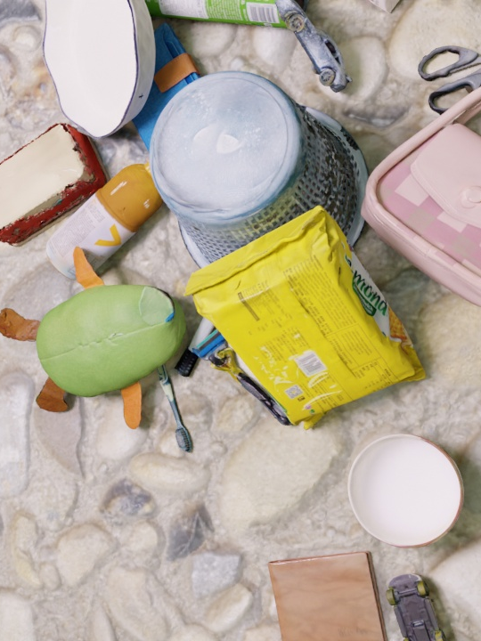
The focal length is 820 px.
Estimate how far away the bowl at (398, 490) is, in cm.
83.8
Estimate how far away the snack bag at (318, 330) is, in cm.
81.5
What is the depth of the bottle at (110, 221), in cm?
98.8
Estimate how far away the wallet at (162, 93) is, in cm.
99.2
